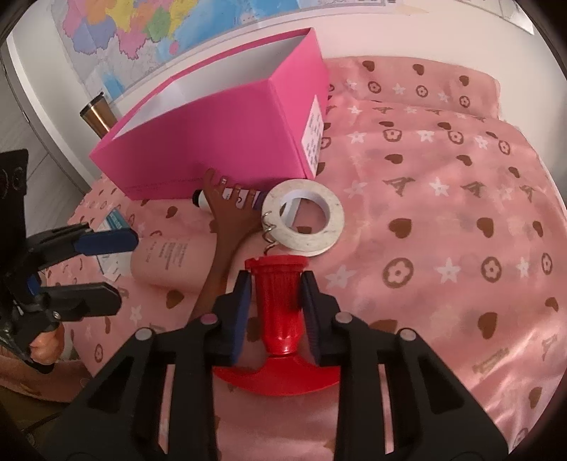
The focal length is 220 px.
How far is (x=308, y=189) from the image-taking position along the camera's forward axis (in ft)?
0.530

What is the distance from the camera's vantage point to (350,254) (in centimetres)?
14.0

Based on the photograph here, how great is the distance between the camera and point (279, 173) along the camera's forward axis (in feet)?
0.548

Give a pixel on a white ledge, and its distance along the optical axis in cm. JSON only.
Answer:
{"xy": [198, 53], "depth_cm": 32.2}

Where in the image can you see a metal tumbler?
[97,117]

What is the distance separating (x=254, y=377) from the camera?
9.9cm

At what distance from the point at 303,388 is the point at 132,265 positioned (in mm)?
166

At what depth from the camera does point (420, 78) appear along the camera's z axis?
21.7 cm

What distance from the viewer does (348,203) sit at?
16.4 centimetres

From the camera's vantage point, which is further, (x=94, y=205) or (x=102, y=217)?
(x=94, y=205)

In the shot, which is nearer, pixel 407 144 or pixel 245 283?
pixel 245 283

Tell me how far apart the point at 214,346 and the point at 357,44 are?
39.4cm

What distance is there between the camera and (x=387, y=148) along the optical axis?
0.610ft

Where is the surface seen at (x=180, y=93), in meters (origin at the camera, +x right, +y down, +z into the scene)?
(-0.195, -0.266, 0.361)

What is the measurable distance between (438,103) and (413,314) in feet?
1.040

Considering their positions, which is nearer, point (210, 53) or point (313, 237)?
point (313, 237)

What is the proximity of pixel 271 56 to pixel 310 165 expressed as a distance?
0.781ft

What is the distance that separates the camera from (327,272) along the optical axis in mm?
139

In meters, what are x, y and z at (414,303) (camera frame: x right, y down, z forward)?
(0.084, 0.049, 0.106)
